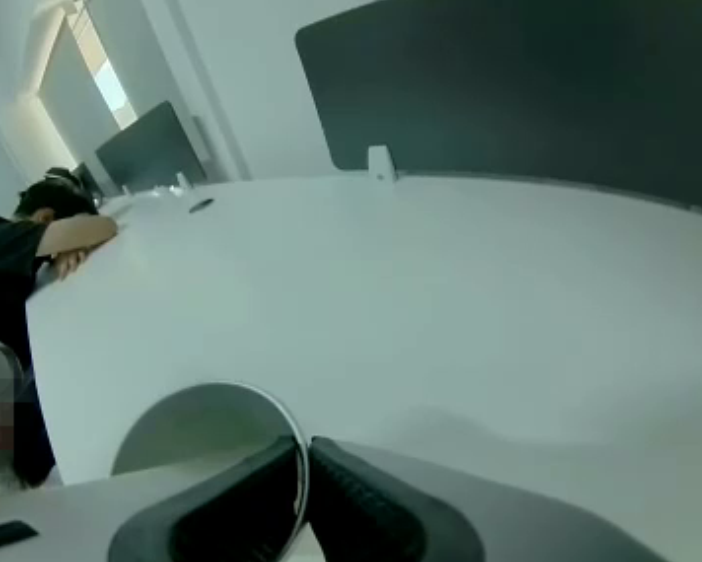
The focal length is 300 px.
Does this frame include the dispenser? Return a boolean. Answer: False
